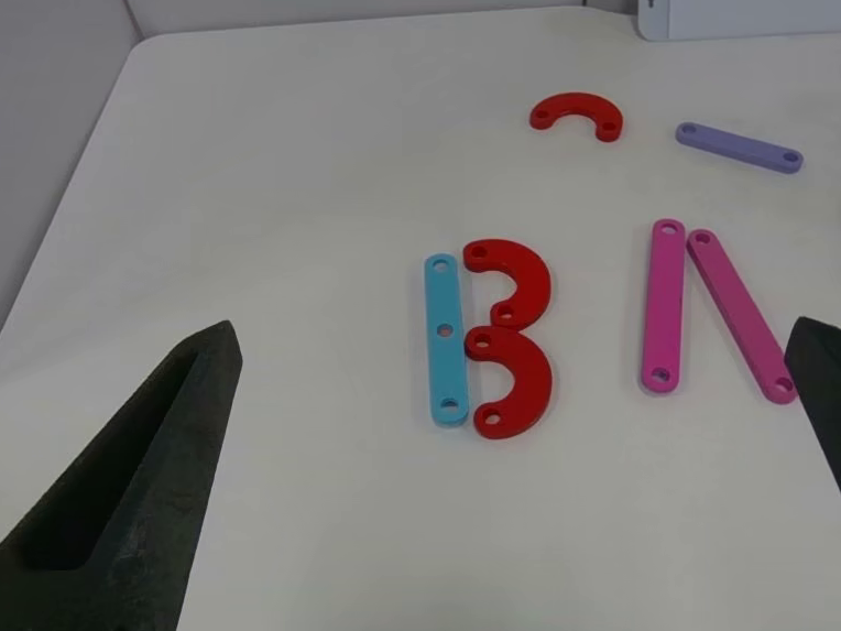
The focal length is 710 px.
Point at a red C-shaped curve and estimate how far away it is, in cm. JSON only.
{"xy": [563, 105], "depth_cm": 51.8}
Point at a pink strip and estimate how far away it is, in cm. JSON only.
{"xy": [733, 300], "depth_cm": 40.0}
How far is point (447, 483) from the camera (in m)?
0.353
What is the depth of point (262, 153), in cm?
51.8
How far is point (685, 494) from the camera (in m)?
0.342
